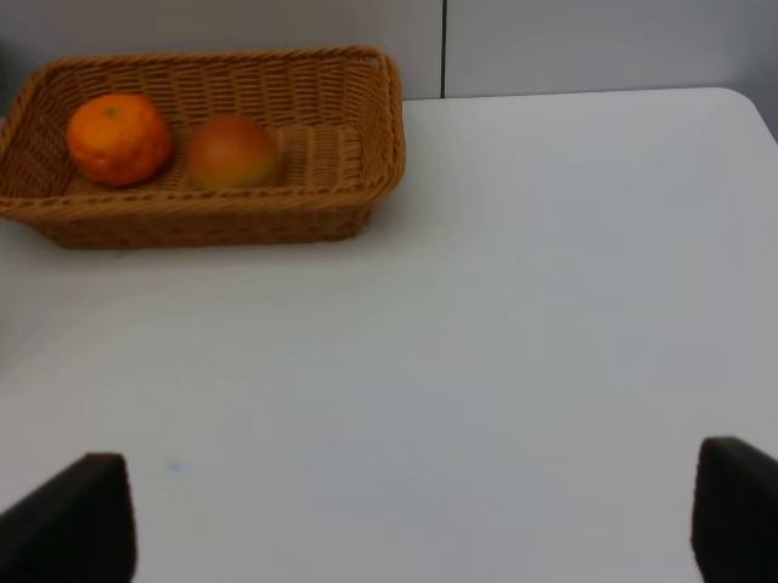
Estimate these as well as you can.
**The orange at <119, 142> — how wide is it in reality? Answer in cm.**
7.1 centimeters

**how far between the tan basket at <331, 106> and the orange at <119, 142>
Answer in cm.**
16.8 centimeters

**Guess how far the tan basket is from the lens. Answer in cm.**
59.5 centimeters

